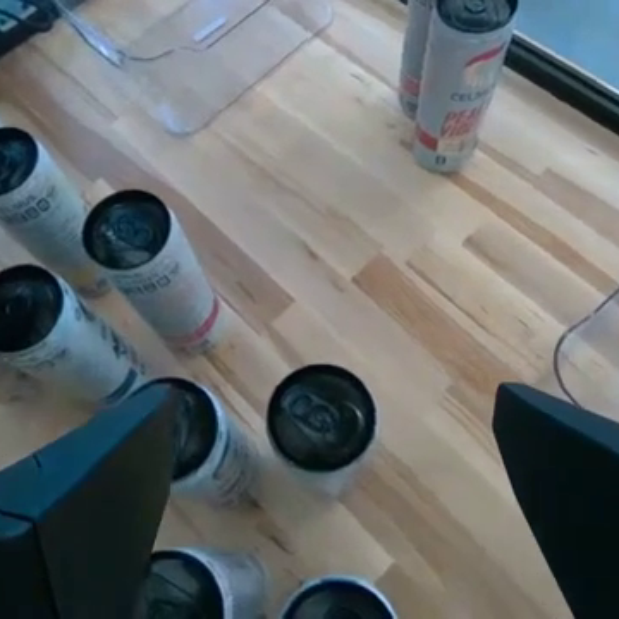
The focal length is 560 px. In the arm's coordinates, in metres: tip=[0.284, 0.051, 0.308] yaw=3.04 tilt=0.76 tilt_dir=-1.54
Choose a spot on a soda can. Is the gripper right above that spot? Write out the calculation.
Soda can: pixel (133, 238)
Going straight down, the gripper lands at: (362, 503)
Gap right in the image ~ -0.126 m
Gap up in the image ~ 0.141 m
Image right, in the arm's axes = (cos(yaw), sin(yaw)) = (cos(3.04), sin(3.04)) = (-0.995, 0.101)
Image up, in the arm's axes = (-sin(yaw), cos(yaw)) = (-0.101, -0.995)
Move = gap right * image right + gap up * image up = -0.126 * (-0.995, 0.101) + 0.141 * (-0.101, -0.995) = (0.111, -0.153) m
Target = tip + move = (0.284, 0.051) + (0.111, -0.153) = (0.395, -0.102) m
Distance to move = sqrt(0.111**2 + (-0.153)**2) = 0.189 m
Lined up (within 0.02 m)? 0.189 >= 0.02, so no
